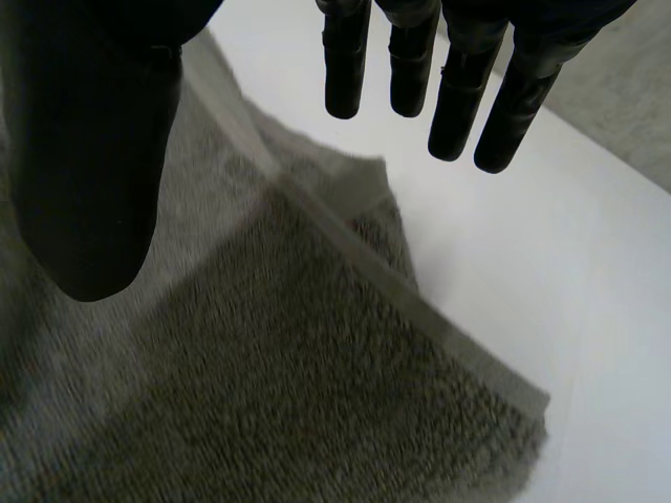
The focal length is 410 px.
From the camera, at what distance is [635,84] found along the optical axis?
494 millimetres

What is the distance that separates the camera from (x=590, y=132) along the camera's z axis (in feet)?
1.783

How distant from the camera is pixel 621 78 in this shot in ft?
1.635

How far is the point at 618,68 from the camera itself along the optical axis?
0.496 meters

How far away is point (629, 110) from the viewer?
510 mm

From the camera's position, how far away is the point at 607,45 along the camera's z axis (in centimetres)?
49.1

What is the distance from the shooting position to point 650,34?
1.529ft

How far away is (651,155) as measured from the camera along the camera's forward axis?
52.0 centimetres

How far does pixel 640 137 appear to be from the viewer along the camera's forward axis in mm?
517

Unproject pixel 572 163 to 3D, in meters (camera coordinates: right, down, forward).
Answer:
(0.272, -0.095, 0.462)

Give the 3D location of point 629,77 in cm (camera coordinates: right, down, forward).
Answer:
(35.9, -20.7, 49.4)
